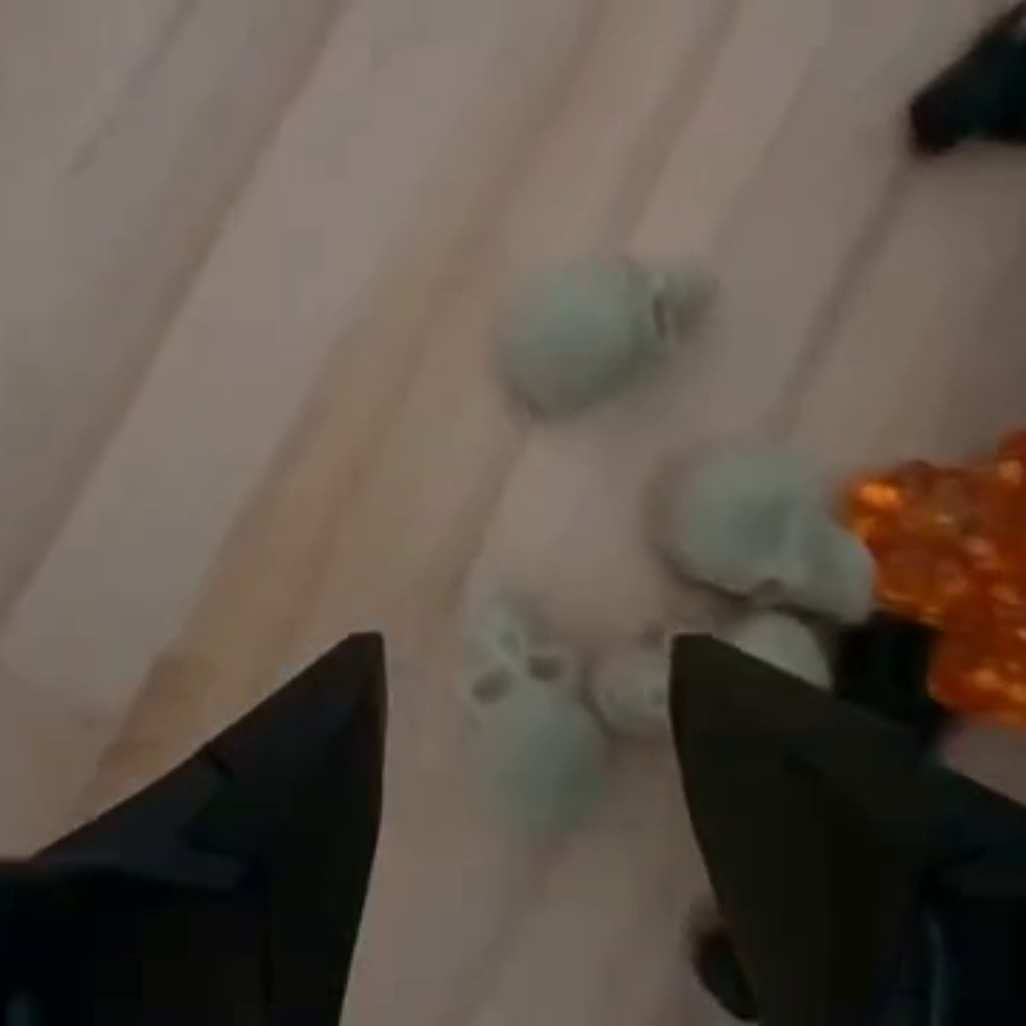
Set the gripper width for the cream-white ghost-like trinket at (597, 314): how wide is it? Answer in millimeters. -> 20
What's the overall length of the cream-white ghost-like trinket at (597, 314)? Answer in millimeters. -> 36
